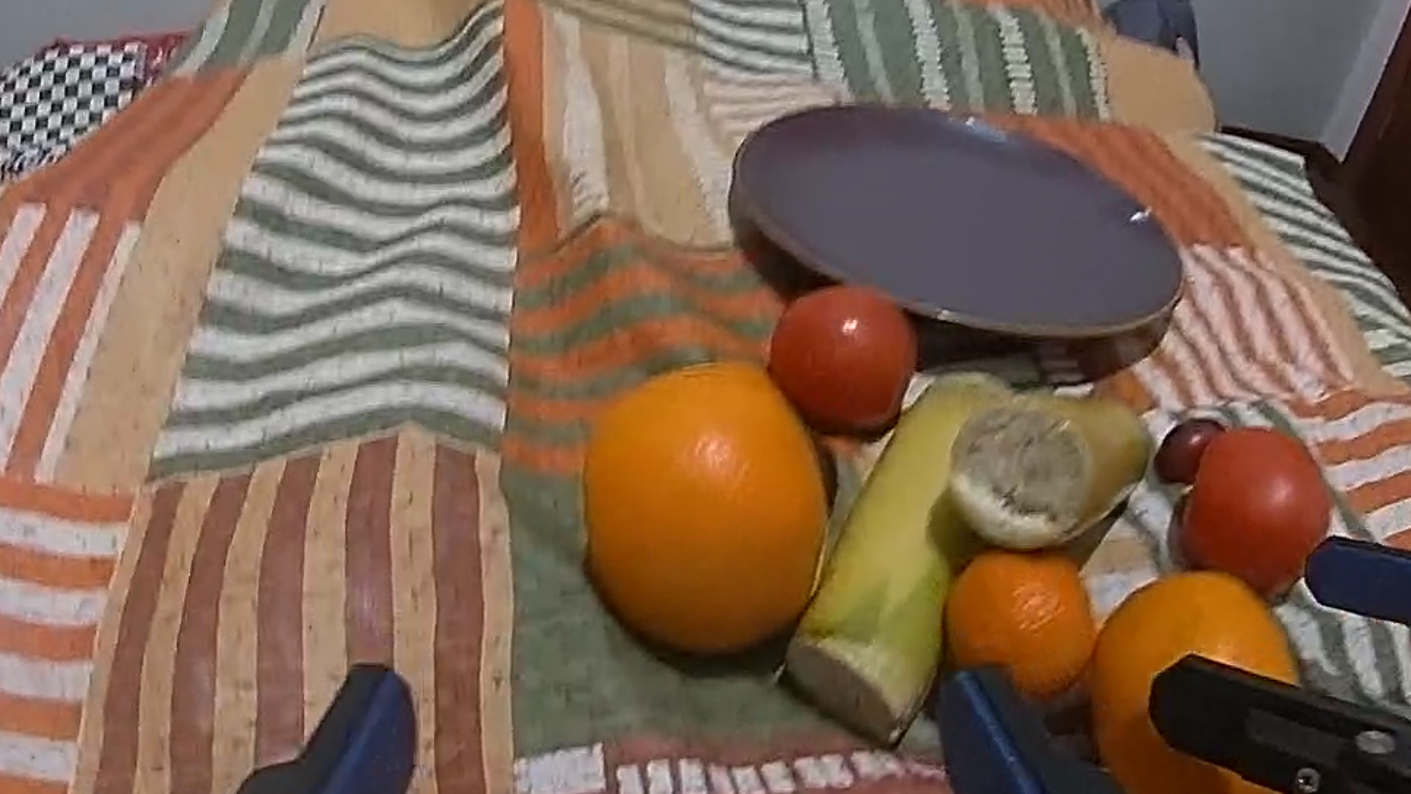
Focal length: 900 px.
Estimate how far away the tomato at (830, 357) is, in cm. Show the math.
True size ≈ 4.6 cm
Edges: (768, 352), (913, 365)
Size in pixels = √((913 - 768)² + (365 - 352)²) = 146 px
Depth = focal length · true size / size in pixels = 900 · 4.6 / 146 = 28.4 cm
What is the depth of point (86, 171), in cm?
29.8
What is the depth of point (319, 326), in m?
0.297
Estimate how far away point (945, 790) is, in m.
0.182
